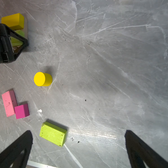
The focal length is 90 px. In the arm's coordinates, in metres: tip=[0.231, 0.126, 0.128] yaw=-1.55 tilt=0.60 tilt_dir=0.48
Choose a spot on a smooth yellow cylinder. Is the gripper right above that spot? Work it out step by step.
Smooth yellow cylinder: at (42, 79)
Going straight down, the gripper lands at: (92, 109)
Error right in the image: about -0.105 m
Error up in the image: about 0.062 m
Image right, in the arm's axes = (cos(yaw), sin(yaw)) = (cos(-1.55), sin(-1.55)) = (0.021, -1.000)
Image up, in the arm's axes = (-sin(yaw), cos(yaw)) = (1.000, 0.021)
Move = error right * image right + error up * image up = -0.105 * (0.021, -1.000) + 0.062 * (1.000, 0.021) = (0.060, 0.106) m
Goal = tip + move = (0.231, 0.126) + (0.060, 0.106) = (0.291, 0.232) m
Length of the move = sqrt(0.060^2 + 0.106^2) = 0.122 m
Lined up (within 0.02 m)? 0.122 >= 0.02, so no
